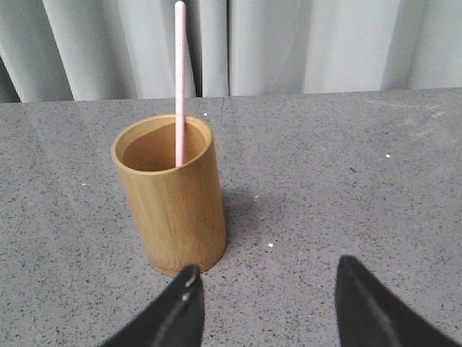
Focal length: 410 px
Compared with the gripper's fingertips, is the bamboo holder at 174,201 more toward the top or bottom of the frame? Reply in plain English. The bamboo holder at 174,201 is nearer the top of the frame than the gripper's fingertips.
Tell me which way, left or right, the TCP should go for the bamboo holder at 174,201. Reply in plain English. To bring the tool in line with the bamboo holder at 174,201, nudge it left.
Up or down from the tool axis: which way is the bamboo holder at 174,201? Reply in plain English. To aim directly at the bamboo holder at 174,201, the end effector must shift, in its own frame, down.
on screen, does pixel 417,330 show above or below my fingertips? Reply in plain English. In the 2D image, pixel 417,330 is below the fingertips.
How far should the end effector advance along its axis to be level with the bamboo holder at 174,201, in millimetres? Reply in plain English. Along where the gripper points, the separation between its tips and the bamboo holder at 174,201 is 193 mm.
